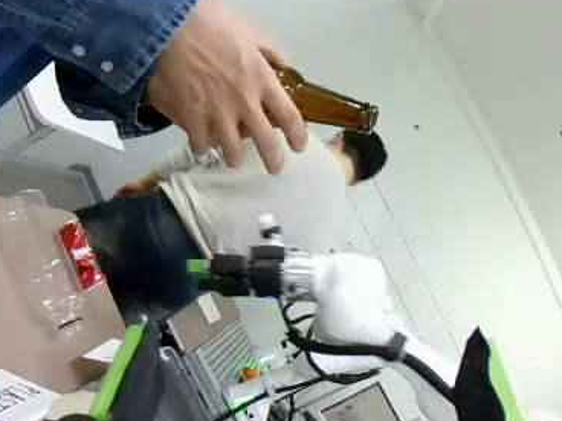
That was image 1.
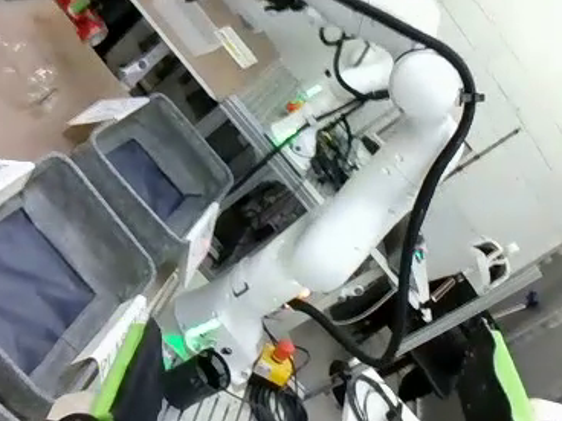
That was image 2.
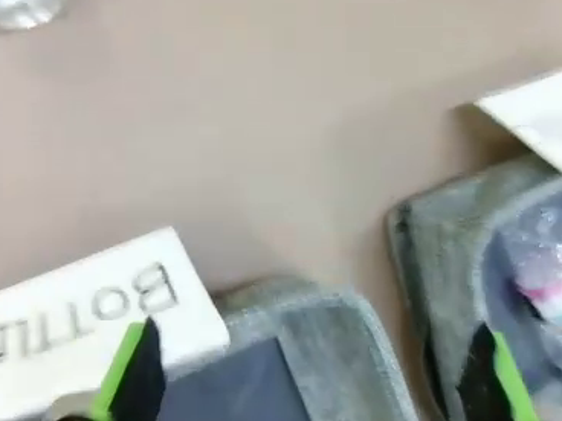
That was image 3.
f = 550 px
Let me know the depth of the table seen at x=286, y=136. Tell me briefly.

The table seen at x=286, y=136 sits about 37cm away.

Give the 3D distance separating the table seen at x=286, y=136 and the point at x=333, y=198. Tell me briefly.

Somewhere around 5cm.

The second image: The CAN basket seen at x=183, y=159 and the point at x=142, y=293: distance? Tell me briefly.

Looks like 41cm.

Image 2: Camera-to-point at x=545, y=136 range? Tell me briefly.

Looks like 348cm.

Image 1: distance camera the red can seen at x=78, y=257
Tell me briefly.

The red can seen at x=78, y=257 sits about 98cm away.

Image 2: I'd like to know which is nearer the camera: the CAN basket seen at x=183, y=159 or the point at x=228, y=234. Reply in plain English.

The CAN basket seen at x=183, y=159, by the look of it.

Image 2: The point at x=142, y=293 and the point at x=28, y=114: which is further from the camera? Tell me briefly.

The point at x=28, y=114, it's more distant.

